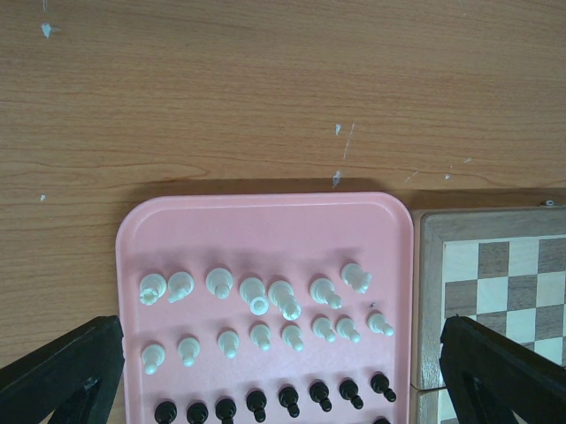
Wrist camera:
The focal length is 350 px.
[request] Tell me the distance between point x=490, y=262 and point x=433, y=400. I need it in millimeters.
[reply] 122 mm or so.
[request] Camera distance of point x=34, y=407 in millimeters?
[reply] Maybe 63 mm.
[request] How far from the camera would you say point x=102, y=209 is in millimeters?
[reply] Close to 235 mm.
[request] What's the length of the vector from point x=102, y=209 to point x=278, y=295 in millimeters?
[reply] They're about 137 mm apart.
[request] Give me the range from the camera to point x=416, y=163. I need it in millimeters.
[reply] Around 286 mm.
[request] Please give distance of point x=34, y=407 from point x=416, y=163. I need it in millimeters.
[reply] Around 284 mm.
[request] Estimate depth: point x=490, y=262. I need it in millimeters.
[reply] Estimated at 281 mm.
